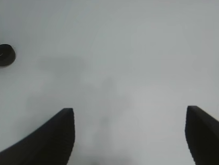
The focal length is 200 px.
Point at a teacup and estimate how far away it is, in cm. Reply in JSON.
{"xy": [4, 55], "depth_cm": 41.7}
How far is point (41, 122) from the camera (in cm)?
35.5
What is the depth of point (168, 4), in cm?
55.1
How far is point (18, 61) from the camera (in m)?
0.427
